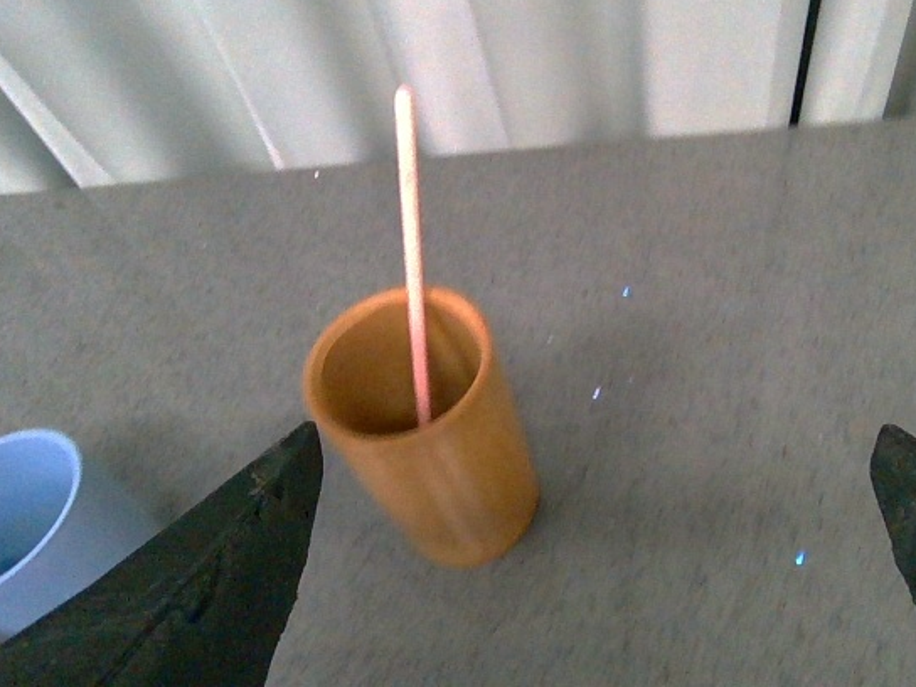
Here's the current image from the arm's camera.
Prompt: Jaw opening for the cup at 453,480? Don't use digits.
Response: seven centimetres

